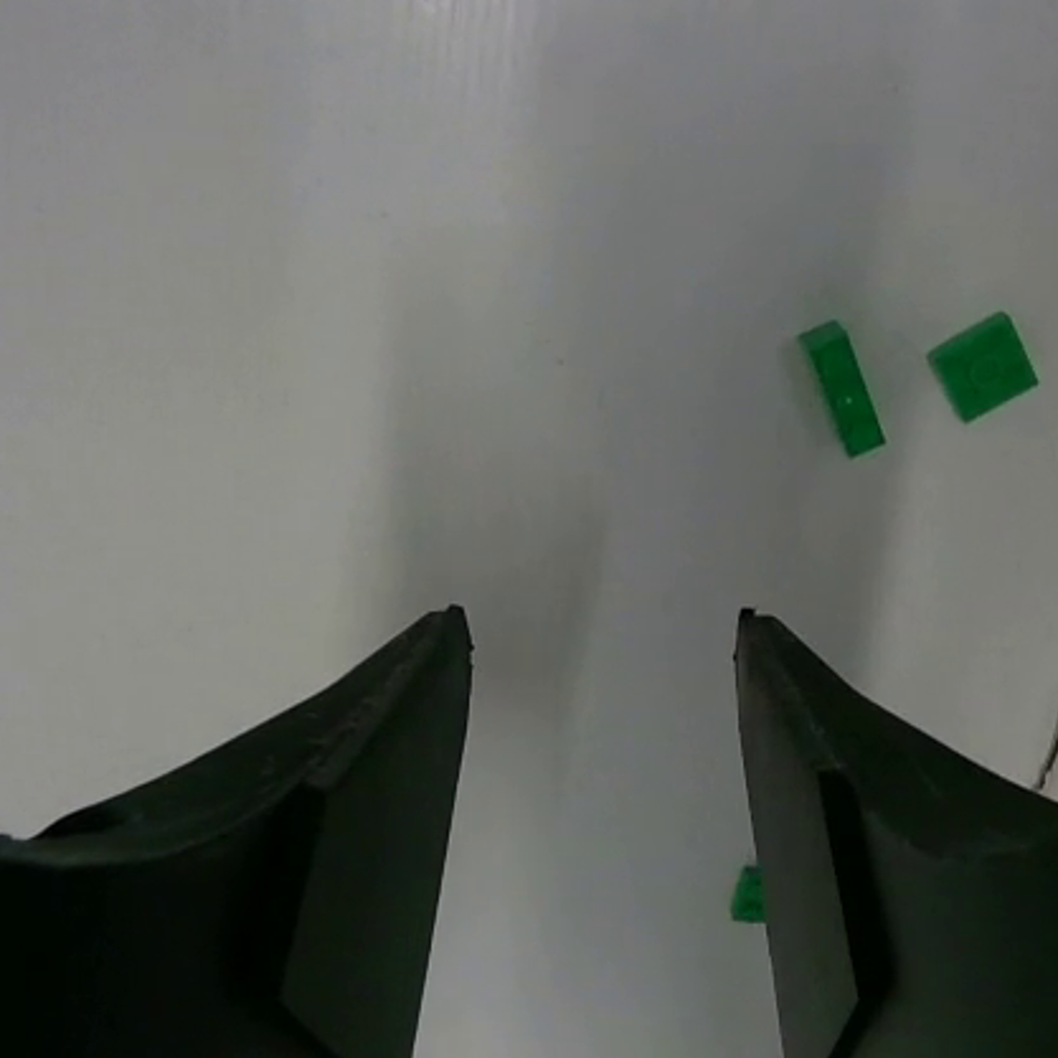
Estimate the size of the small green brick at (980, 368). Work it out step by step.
Real span ≈ 1.6 cm
Opposite edges: (945, 386), (1024, 346)
Span in the image = √((1024 − 945)² + (386 − 346)²) = 89 px
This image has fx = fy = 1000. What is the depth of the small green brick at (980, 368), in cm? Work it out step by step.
Depth = focal length × real span / span in the image = 1000 × 1.6 / 89 = 18.0 cm
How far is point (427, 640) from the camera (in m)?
0.13
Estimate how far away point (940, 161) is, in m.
0.17
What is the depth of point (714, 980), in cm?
26.4
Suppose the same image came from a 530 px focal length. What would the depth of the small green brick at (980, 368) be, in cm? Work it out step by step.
Depth = focal length × real span / span in the image = 530 × 1.6 / 89 = 9.5 cm
